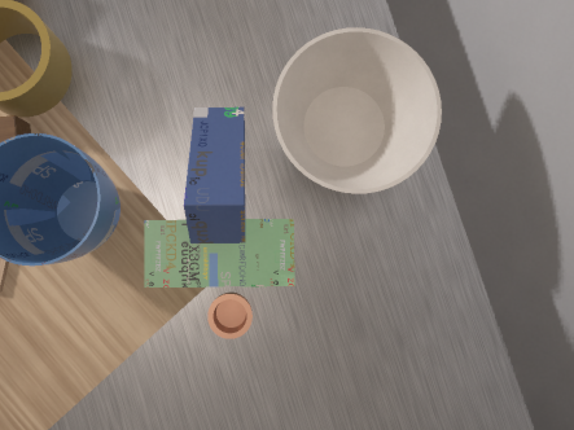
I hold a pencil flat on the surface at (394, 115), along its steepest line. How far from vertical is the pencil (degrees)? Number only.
30
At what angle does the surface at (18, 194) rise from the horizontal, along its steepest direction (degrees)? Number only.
81
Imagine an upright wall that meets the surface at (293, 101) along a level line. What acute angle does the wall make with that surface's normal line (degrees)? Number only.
61
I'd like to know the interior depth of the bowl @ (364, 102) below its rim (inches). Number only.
2
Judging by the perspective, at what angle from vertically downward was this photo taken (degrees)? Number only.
6
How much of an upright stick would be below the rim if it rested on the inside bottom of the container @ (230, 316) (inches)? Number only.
1
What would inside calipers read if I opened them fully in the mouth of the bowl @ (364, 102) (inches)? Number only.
5
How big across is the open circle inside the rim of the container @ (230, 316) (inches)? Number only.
1
